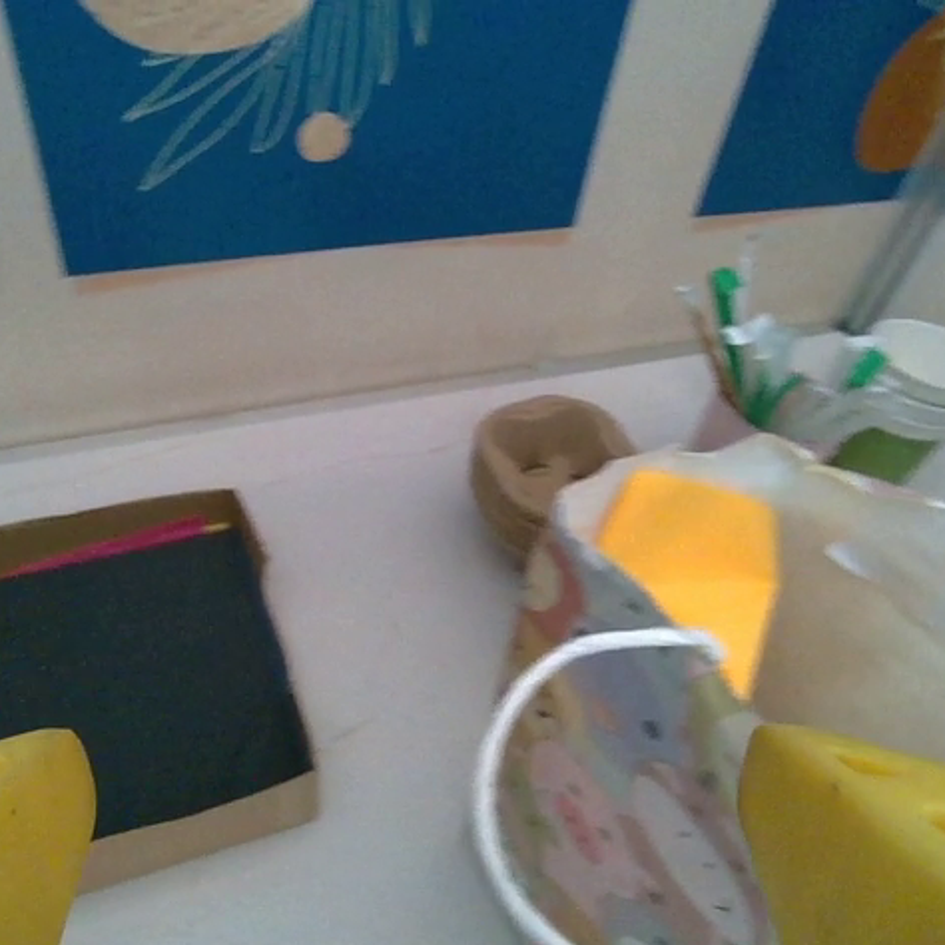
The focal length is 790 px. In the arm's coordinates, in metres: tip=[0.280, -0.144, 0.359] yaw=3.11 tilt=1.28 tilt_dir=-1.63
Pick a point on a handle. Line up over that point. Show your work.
Handle: pixel (636, 640)
Going straight down, the gripper lands: below the picture
Gap right in the picture ≈ 0.067 m
Gap up in the picture ≈ 0.076 m
Picture right, in the arm's axes = (cos(yaw), sin(yaw)) = (cos(3.11), sin(3.11)) = (-1.000, 0.032)
Picture up, in the arm's axes = (-sin(yaw), cos(yaw)) = (-0.032, -1.000)
Move = gap right × picture right + gap up × picture up = 0.067 × (-1.000, 0.032) + 0.076 × (-0.032, -1.000) = (-0.069, -0.074) m
Goal = tip + move = (0.280, -0.144) + (-0.069, -0.074) = (0.211, -0.218) m
Distance to move = √((-0.069)² + (-0.074)²) = 0.101 m
Already lined up (within 0.02 m)? 0.101 ≥ 0.02, so no
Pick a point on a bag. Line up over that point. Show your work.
Bag: pixel (638, 800)
Going straight down, the gripper lands: below the picture
Gap right in the picture ≈ 0.086 m
Gap up in the picture ≈ 0.067 m
Picture right, in the arm's axes = (cos(yaw), sin(yaw)) = (cos(3.11), sin(3.11)) = (-1.000, 0.032)
Picture up, in the arm's axes = (-sin(yaw), cos(yaw)) = (-0.032, -1.000)
Move = gap right × picture right + gap up × picture up = 0.086 × (-1.000, 0.032) + 0.067 × (-0.032, -1.000) = (-0.088, -0.064) m
Goal = tip + move = (0.280, -0.144) + (-0.088, -0.064) = (0.192, -0.208) m
Distance to move = √((-0.088)² + (-0.064)²) = 0.109 m
Already lined up (within 0.02 m)? 0.109 ≥ 0.02, so no
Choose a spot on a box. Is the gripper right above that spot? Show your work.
Box: pixel (102, 668)
Going straight down, the gripper lands: below the picture
Gap right in the picture ≈ -0.150 m
Gap up in the picture ≈ 0.218 m
Picture right, in the arm's axes = (cos(yaw), sin(yaw)) = (cos(3.11), sin(3.11)) = (-1.000, 0.032)
Picture up, in the arm's axes = (-sin(yaw), cos(yaw)) = (-0.032, -1.000)
Move = gap right × picture right + gap up × picture up = -0.150 × (-1.000, 0.032) + 0.218 × (-0.032, -1.000) = (0.143, -0.223) m
Goal = tip + move = (0.280, -0.144) + (0.143, -0.223) = (0.423, -0.367) m
Distance to move = √(0.143² + (-0.223)²) = 0.265 m
Lined up (within 0.02 m)? 0.265 ≥ 0.02, so no
